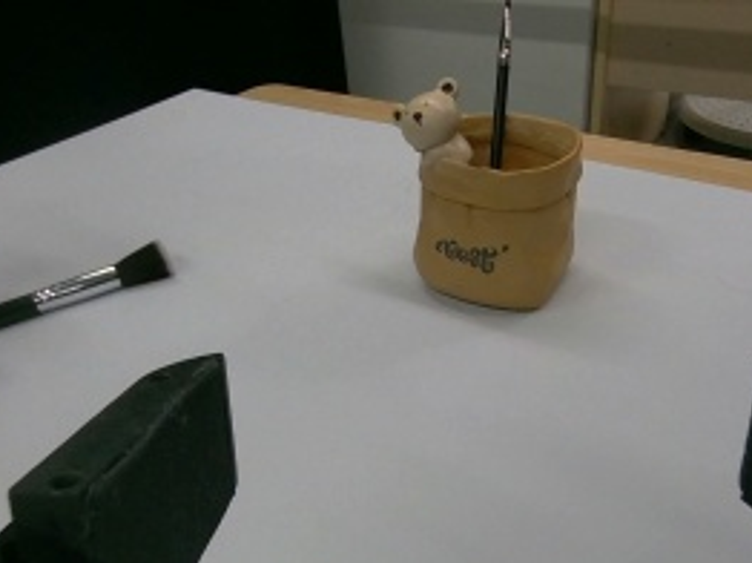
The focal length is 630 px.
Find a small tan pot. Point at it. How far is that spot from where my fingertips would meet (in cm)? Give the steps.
Where the fingertips would meet: pixel (481, 392), depth ≈ 11.2 cm
Small tan pot: pixel (495, 236), depth ≈ 29.0 cm
Forward = object depth - fingertip depth = 29.0 - 11.2 = 17.8 cm
Right of the fingertips ≈ 2.1 cm
Down from the fingertips ≈ -5.9 cm
Total distance = √(forward² + right² + down²) = √(17.8² + 2.1² + (-5.9)²) = 18.9 cm
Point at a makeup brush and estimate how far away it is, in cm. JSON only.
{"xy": [139, 268], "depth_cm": 36.1}
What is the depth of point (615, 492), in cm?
23.0
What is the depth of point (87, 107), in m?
1.33
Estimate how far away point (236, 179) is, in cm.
47.4
